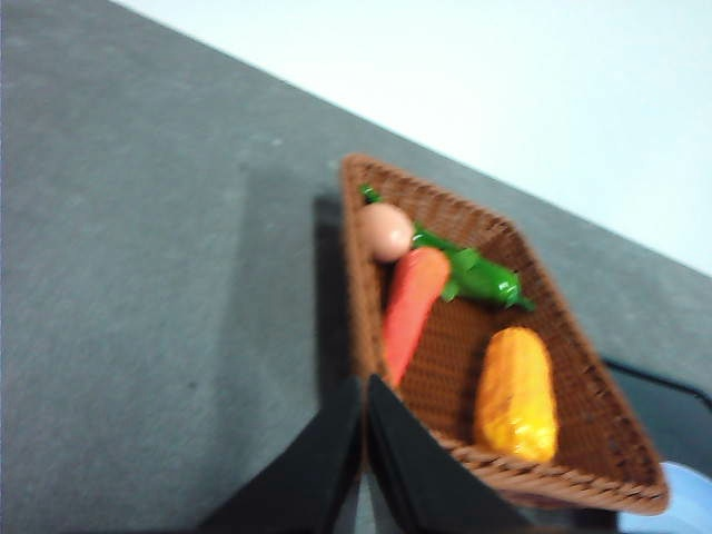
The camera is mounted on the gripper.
Which way does the corn slide in the picture if it's pulled toward the round pinkish fruit located at 387,231, left or right?
left
If the image is cropped to the columns between its left edge and the red-orange carrot's center, is the corn's center inside the crop?
no
In pixel coordinates where y counts downward from the top row, which of the round pinkish fruit located at 387,231 or the corn has the smaller y value?
the round pinkish fruit
Should someone who says the green pepper located at 477,277 appears left of the gripper in the wrist camera view be corrected?
yes
Suppose the green pepper located at 477,277 is slid to the right in the camera's view while the gripper stays still. Relative to the gripper, is the green pepper located at 477,277 moving away from it or toward it?
away from it
If a gradient fades the image to black at its bottom edge, which of the corn or the round pinkish fruit located at 387,231 would be dimmed more?
the corn
